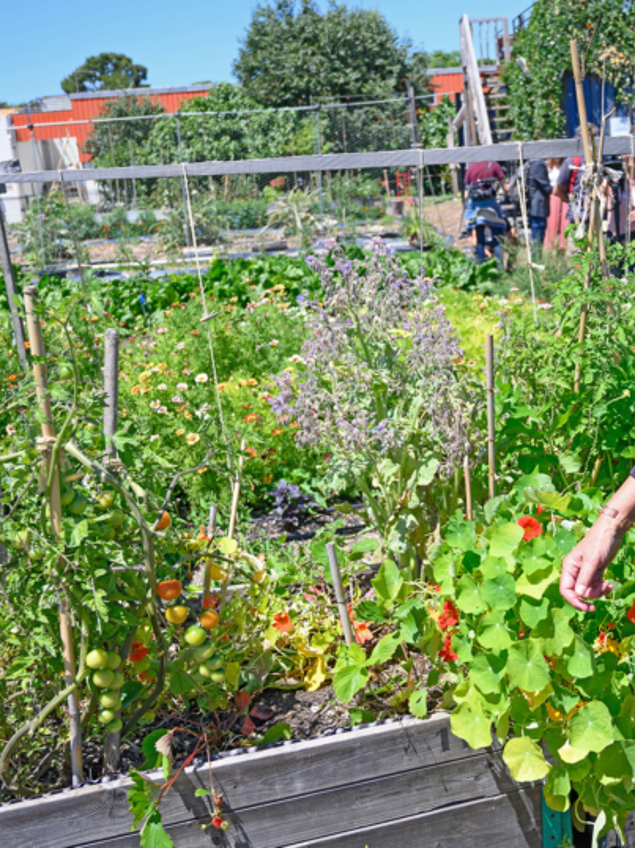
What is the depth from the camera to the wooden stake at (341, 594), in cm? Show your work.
Edge pixels: (328, 542), (350, 643)
True size across the view ≈ 24.0 cm
Size in the image = √((350 - 328)² + (643 - 542)²) = 103 px
Focal length ≈ 840 px
Depth = focal length · true size / size in the image = 840 · 24.0 / 103 = 195.7 cm
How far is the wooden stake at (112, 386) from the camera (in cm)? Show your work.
Edge pixels: (111, 328), (109, 460)
True size across the view ≈ 26.6 cm
Size in the image = √((111 - 109)² + (460 - 328)²) = 132 px
Depth = focal length · true size / size in the image = 840 · 26.6 / 132 = 169.3 cm
